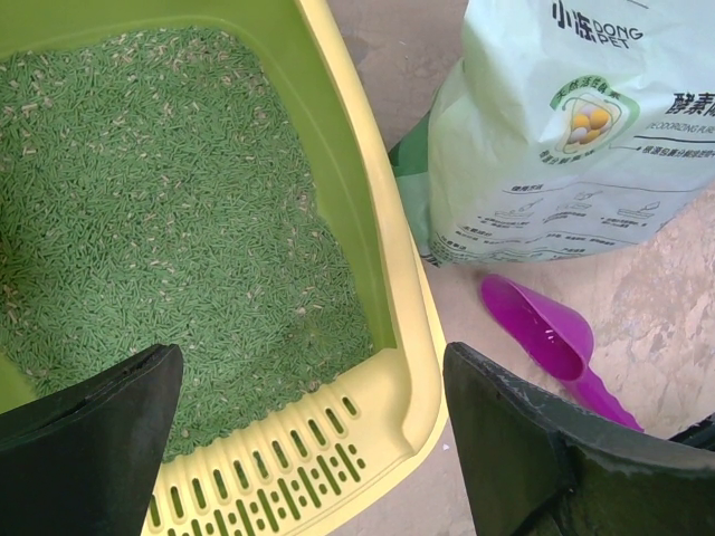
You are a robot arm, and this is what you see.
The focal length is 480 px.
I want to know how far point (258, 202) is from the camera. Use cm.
35.0 cm or so.

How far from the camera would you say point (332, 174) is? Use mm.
Looks like 348 mm.

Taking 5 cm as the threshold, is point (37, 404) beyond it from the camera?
yes

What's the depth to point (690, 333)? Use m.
Looks like 0.502 m.

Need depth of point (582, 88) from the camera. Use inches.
About 8.2 in.

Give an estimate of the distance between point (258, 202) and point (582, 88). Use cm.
About 22.2 cm.

